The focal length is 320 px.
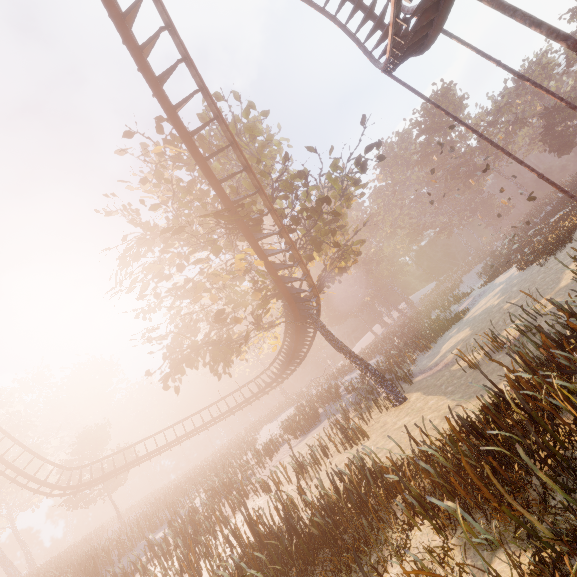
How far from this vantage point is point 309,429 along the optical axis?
2207 cm

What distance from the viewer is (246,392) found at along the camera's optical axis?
253 ft

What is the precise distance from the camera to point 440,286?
257 ft

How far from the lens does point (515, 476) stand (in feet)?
19.8

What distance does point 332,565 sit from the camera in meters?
7.47

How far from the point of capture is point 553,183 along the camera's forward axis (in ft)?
39.7

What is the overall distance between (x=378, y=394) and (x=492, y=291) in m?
12.8

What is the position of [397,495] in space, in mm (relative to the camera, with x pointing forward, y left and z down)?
(8674, -2968, 5658)

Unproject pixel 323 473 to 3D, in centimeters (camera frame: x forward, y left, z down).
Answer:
(1346, -148, 786)

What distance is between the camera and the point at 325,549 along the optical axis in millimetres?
8435

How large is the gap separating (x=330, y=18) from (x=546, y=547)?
21.9 metres

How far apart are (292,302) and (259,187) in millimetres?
6228

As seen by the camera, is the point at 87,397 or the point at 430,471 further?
the point at 87,397

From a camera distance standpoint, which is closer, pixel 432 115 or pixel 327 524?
pixel 327 524

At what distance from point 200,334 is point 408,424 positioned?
43.0 meters

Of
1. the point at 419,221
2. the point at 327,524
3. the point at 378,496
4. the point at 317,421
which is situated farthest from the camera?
the point at 419,221

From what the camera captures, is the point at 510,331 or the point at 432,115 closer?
the point at 510,331

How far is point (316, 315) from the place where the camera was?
18169 millimetres

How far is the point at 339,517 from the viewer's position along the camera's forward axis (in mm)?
8886

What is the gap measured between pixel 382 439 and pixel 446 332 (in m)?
15.8

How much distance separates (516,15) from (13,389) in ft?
265

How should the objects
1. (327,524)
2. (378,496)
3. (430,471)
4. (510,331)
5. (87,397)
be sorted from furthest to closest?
1. (87,397)
2. (510,331)
3. (378,496)
4. (327,524)
5. (430,471)

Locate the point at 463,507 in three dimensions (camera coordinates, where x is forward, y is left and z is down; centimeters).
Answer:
(631, -346, 435)
